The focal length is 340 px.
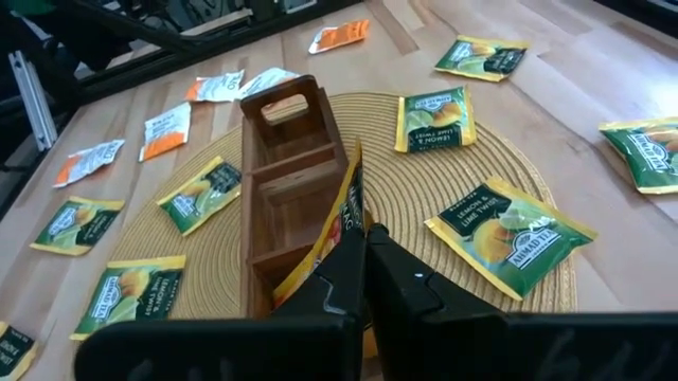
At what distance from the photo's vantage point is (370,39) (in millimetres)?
448

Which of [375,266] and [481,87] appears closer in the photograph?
[375,266]

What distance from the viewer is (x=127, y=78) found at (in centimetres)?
57.4

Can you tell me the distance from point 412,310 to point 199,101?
476 millimetres

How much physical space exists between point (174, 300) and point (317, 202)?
0.130m

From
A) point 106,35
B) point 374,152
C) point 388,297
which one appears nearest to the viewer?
point 388,297

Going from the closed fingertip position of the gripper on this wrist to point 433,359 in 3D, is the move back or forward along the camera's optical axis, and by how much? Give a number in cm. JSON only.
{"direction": "back", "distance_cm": 5.7}

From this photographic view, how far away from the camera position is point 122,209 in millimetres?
358

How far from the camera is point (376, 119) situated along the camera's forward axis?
0.334 meters

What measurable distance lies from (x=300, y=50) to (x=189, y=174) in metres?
0.243

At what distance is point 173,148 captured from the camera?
0.409 m

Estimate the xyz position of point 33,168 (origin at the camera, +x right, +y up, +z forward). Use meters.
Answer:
(-0.427, 0.026, 0.479)

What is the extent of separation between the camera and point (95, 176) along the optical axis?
417 mm

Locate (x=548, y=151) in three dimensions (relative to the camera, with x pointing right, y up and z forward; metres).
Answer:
(0.156, 0.026, 0.253)

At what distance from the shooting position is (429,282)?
0.069 meters

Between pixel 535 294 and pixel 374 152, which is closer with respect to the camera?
pixel 535 294

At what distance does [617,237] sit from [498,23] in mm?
287

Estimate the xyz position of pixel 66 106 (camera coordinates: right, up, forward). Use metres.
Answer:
(-0.456, 0.136, 0.573)

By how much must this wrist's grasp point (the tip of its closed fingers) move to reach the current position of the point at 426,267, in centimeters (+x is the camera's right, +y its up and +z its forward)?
(1.0, 0.1, -3.2)

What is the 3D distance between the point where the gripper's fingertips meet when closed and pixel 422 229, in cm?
14.0

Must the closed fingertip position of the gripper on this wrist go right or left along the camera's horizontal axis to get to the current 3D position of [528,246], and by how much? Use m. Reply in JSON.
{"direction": "right", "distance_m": 0.101}

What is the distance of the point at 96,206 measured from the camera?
1.213 ft

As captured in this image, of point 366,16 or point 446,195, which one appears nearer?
point 446,195

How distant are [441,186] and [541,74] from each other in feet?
0.518

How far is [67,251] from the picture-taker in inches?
13.16

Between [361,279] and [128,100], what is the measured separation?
0.603m

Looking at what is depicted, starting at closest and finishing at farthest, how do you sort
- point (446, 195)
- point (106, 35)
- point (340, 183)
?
point (446, 195) → point (340, 183) → point (106, 35)
